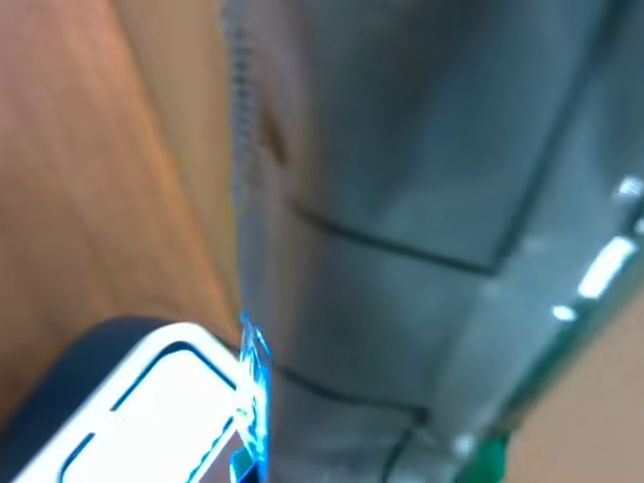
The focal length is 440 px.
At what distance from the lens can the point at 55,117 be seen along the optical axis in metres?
0.265

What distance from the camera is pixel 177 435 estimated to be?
0.751 ft

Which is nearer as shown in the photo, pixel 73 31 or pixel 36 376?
pixel 36 376

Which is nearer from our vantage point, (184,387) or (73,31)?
(184,387)

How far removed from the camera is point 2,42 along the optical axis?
0.243 m

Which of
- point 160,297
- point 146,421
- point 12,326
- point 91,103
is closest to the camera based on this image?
point 146,421

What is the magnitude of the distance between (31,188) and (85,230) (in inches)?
1.51

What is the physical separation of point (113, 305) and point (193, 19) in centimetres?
19.5

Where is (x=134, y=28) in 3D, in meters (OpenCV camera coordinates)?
(-0.131, -0.150, 0.308)

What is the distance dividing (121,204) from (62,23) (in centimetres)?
11.7

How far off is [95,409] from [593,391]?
0.284 metres

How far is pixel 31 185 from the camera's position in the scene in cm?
25.1

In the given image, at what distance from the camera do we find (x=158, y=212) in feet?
1.075

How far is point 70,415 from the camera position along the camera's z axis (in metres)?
0.192

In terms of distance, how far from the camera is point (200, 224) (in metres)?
0.363

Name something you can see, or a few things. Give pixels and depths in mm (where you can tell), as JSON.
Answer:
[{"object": "lit scanner", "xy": [138, 403], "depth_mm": 211}, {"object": "packet", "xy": [447, 203]}]

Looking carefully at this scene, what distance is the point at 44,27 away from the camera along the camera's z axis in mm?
264

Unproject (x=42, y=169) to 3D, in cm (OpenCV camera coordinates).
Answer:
(-16.3, -4.2, 25.7)
